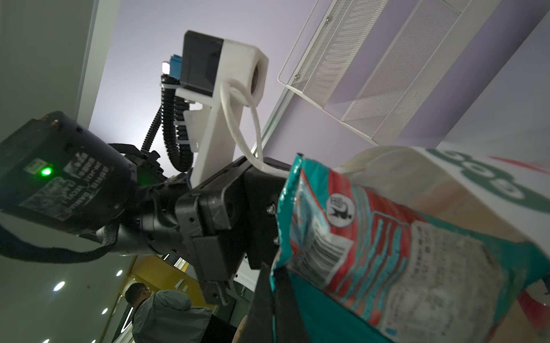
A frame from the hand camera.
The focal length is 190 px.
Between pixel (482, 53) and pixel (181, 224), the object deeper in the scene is pixel (482, 53).
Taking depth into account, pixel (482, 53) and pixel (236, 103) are 65.0 centimetres apart.
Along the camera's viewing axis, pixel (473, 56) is 45.5 centimetres out.
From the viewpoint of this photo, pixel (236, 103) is 11.8 centimetres away.
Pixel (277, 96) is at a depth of 54.4 centimetres.
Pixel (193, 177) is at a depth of 12.4 centimetres.
